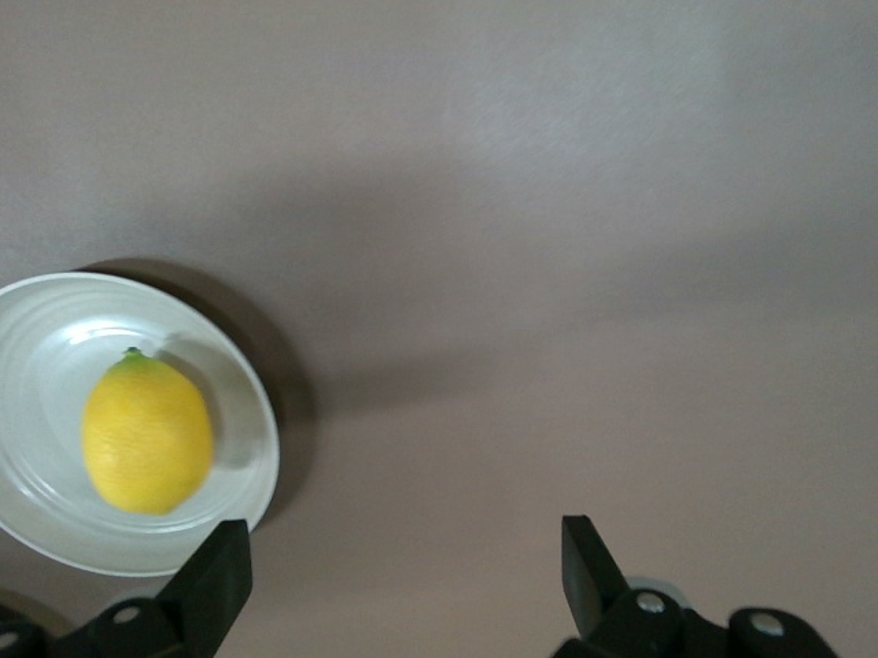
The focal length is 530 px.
<question>If the wrist turned the camera toward the lemon, would it be turning right or left?
[a] left
[b] right</question>
<answer>a</answer>
<question>Is the lemon lost if only the right half of the frame is kept?
[a] no
[b] yes</question>
<answer>b</answer>
